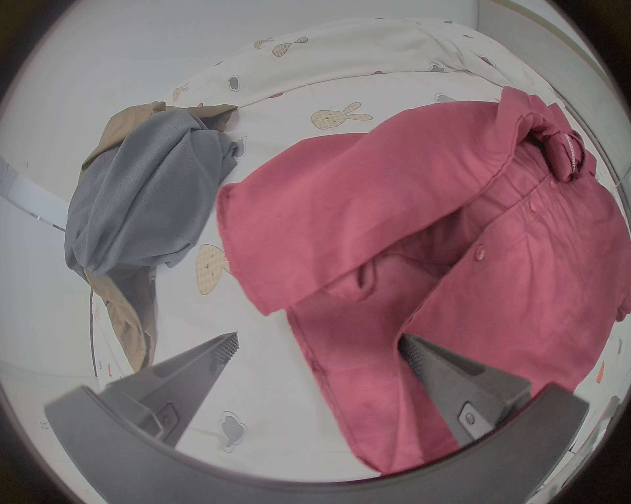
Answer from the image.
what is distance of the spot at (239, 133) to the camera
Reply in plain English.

About 23.7 cm from the camera.

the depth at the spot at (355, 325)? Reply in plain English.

11.8 cm from the camera.

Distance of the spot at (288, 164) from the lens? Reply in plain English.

11.8 cm, roughly.

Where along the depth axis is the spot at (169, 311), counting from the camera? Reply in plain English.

The camera is 17.4 cm from the spot at (169, 311).

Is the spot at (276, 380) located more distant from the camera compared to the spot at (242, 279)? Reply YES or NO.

YES

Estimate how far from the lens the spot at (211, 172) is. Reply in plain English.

I'd say 18.3 cm.

